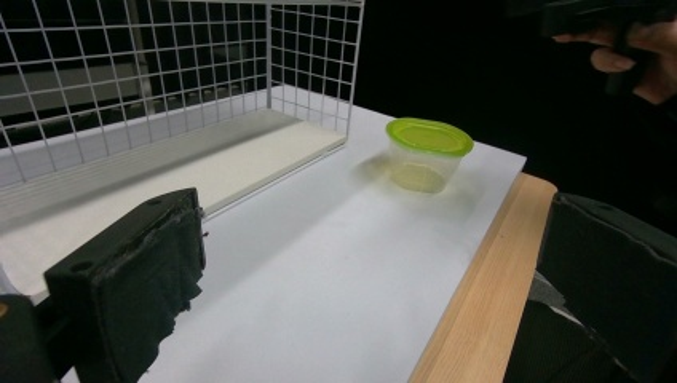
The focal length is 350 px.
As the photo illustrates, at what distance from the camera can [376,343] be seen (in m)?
0.237

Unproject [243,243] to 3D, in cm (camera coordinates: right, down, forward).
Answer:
(-8.5, 4.6, 30.9)

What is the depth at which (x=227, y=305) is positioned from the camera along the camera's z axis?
0.251 m

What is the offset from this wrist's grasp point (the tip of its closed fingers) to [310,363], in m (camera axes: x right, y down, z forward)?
(-0.028, 0.102, 0.106)

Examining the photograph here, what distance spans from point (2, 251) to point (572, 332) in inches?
17.49

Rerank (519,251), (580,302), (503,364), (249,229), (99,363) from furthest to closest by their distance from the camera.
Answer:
(519,251)
(249,229)
(503,364)
(580,302)
(99,363)

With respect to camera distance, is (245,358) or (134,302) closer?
(134,302)

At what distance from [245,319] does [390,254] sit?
0.140 meters

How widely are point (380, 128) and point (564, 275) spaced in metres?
0.524

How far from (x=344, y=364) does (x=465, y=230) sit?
20.5 centimetres

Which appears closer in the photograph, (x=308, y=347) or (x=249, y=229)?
(x=308, y=347)

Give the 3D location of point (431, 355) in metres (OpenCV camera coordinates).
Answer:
(0.067, 0.118, 0.249)

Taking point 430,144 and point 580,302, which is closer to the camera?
point 580,302

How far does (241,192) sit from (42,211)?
16.7 cm

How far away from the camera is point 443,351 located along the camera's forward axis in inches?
10.18

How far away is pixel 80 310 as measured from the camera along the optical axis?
0.054m

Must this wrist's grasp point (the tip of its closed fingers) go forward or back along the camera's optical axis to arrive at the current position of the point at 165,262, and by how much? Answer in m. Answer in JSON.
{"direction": "back", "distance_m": 0.043}

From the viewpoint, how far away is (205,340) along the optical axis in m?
0.225

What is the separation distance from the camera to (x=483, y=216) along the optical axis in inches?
15.33

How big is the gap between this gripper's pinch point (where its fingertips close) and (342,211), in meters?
0.254

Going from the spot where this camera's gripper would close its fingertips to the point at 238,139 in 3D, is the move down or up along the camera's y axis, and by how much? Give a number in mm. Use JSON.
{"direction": "up", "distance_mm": 77}

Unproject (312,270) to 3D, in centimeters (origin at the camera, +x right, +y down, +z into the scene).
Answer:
(-2.2, 6.6, 29.0)

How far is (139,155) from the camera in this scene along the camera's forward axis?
0.393 m

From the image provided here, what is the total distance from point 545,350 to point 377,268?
143 millimetres

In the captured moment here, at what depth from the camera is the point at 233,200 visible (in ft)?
1.158

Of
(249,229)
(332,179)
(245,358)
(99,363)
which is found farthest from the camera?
(332,179)

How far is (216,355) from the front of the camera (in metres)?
0.217
